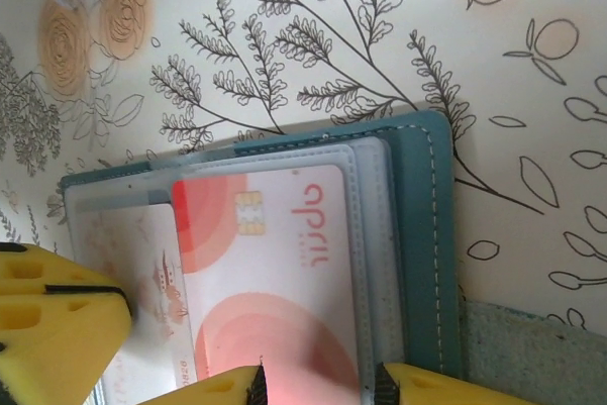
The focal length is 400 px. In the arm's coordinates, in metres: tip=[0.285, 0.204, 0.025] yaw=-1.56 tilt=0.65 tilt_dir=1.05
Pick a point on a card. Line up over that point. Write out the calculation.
Card: at (266, 244)
Going straight down, the gripper lands at: (336, 372)
Offset right in the image ≈ -0.019 m
Offset up in the image ≈ 0.031 m
Image right, in the arm's axes = (cos(yaw), sin(yaw)) = (cos(-1.56), sin(-1.56)) = (0.011, -1.000)
Image up, in the arm's axes = (-sin(yaw), cos(yaw)) = (1.000, 0.011)
Move = offset right × image right + offset up × image up = -0.019 × (0.011, -1.000) + 0.031 × (1.000, 0.011) = (0.031, 0.019) m
Goal = tip + move = (0.285, 0.204) + (0.031, 0.019) = (0.316, 0.223) m
Distance to move = √(0.031² + 0.019²) = 0.036 m
Already lined up (within 0.02 m)? 0.036 ≥ 0.02, so no
